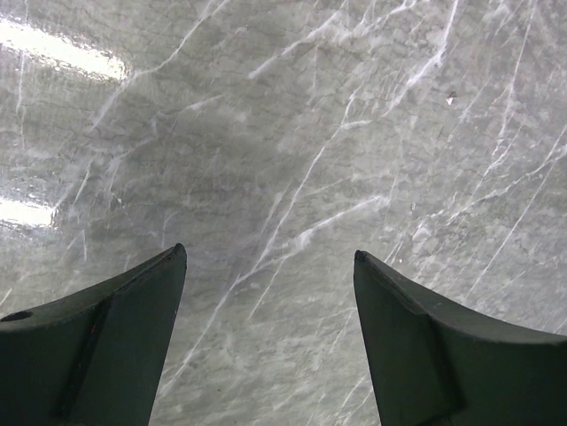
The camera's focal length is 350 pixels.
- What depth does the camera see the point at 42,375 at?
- 6.3 cm
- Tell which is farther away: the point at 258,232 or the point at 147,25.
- The point at 258,232
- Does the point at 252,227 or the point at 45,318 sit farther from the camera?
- The point at 252,227
